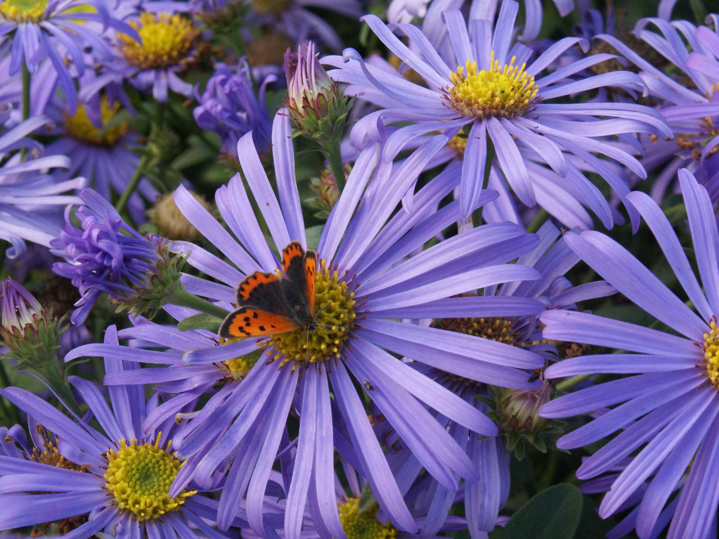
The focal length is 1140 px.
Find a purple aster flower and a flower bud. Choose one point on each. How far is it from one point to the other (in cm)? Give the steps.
Purple aster flower: pixel (342, 334), depth ≈ 17.0 cm
Flower bud: pixel (313, 96), depth ≈ 17.5 cm
Gap across the image ≈ 3.7 cm
Depth gap = 17.5 - 17.0 = 0.5 cm
Straight-line distance = √(gap across the image² + depth gap²) = √(3.7² + 0.5²) = 3.7 cm
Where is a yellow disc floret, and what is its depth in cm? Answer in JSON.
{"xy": [322, 324], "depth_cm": 16.7}
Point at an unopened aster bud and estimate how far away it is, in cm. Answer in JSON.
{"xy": [114, 260], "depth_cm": 15.5}
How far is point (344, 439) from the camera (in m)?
0.16
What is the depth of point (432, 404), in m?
0.15
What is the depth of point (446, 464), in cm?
15.1
